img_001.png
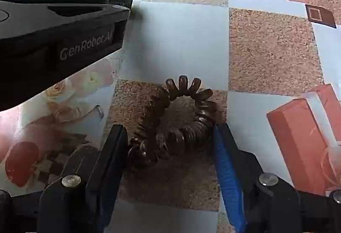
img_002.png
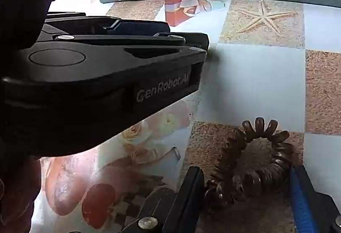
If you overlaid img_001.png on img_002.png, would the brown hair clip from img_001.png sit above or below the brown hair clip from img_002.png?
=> above
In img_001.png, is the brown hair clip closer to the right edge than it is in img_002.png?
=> no
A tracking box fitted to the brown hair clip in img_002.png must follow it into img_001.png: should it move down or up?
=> up
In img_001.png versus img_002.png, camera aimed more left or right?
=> right
